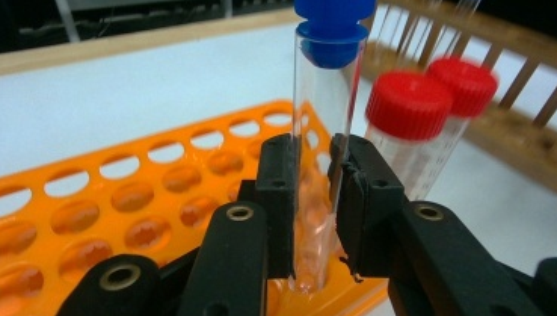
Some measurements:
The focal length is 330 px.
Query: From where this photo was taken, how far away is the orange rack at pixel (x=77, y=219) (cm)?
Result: About 14.0 centimeters
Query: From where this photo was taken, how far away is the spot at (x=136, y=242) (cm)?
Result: About 13.2 centimeters
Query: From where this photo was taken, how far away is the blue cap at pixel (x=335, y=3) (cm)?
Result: About 5.2 centimeters
